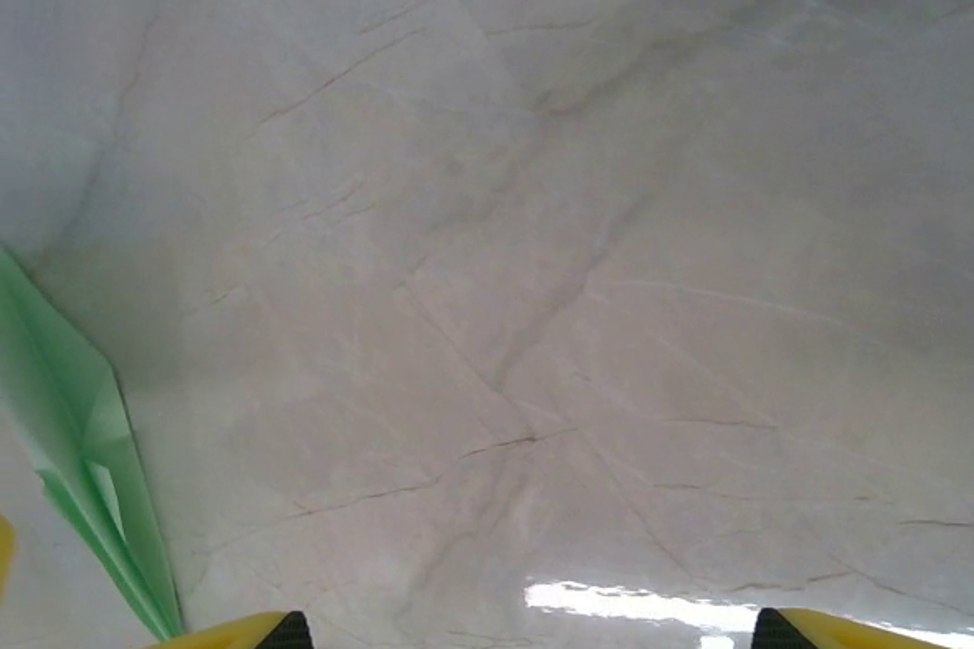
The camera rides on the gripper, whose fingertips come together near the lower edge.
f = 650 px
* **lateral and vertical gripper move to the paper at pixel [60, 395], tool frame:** left by 0.199 m, down by 0.048 m
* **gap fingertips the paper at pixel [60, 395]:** 0.272 m
